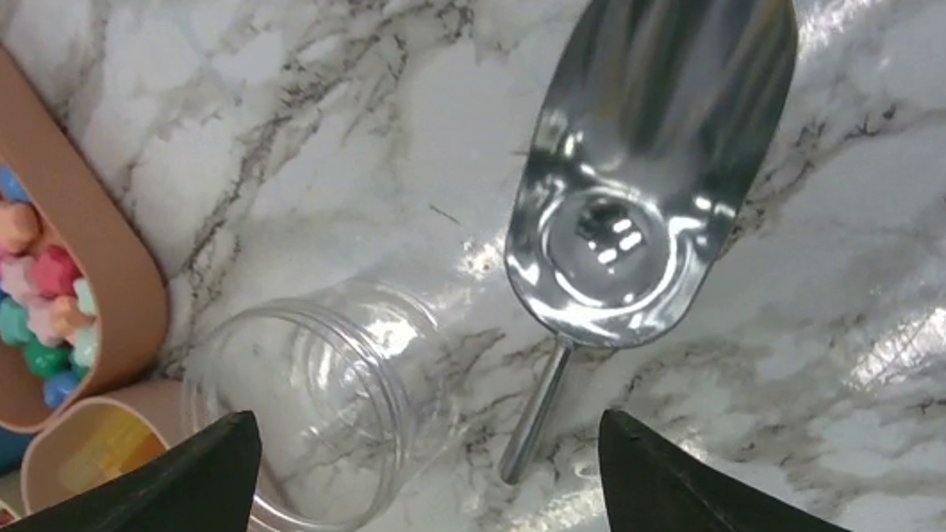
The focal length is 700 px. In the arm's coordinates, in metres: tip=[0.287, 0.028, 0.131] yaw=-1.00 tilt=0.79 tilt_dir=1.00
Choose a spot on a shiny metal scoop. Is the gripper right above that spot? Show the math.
Shiny metal scoop: pixel (666, 9)
Going straight down, the gripper lands at: (547, 347)
Error right in the image ≈ 0.042 m
Error up in the image ≈ 0.091 m
Image right, in the arm's axes = (cos(yaw), sin(yaw)) = (cos(-1.00), sin(-1.00)) = (0.540, -0.841)
Image up, in the arm's axes = (-sin(yaw), cos(yaw)) = (0.841, 0.540)
Move = error right × image right + error up × image up = 0.042 × (0.540, -0.841) + 0.091 × (0.841, 0.540) = (0.099, 0.014) m
New position = tip + move = (0.287, 0.028) + (0.099, 0.014) = (0.386, 0.042) m
Length of the move = √(0.099² + 0.014²) = 0.100 m
Lined up (within 0.02 m)? 0.100 ≥ 0.02, so no
